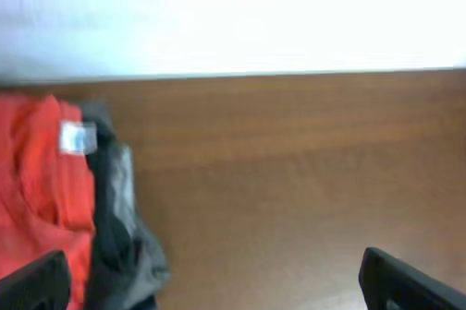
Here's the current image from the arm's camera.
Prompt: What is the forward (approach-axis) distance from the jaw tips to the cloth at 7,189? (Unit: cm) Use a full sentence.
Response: Along the gripper's pointing direction, the cloth at 7,189 lies ahead of the fingertips by 17.0 cm.

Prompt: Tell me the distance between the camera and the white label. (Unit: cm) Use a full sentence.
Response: The range from the camera to the white label is 30.8 cm.

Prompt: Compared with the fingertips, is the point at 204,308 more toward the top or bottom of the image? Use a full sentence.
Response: The point at 204,308 is closer to the bottom edge than the fingertips.

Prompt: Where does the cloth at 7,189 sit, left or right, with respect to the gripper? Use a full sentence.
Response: Horizontally, the cloth at 7,189 is offset from the gripper to the left.

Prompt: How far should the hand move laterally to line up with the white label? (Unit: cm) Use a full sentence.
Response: Seen from the wrist camera, the white label is offset from the fingertips by 14.3 cm left.

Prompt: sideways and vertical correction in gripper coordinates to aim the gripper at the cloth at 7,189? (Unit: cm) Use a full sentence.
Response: Aligning the claw with the cloth at 7,189 in the gripper's own frame takes 19.9 cm left and 7.8 cm down.

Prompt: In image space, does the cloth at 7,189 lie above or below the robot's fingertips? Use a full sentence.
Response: The cloth at 7,189 appears above the robot's fingertips in the image.

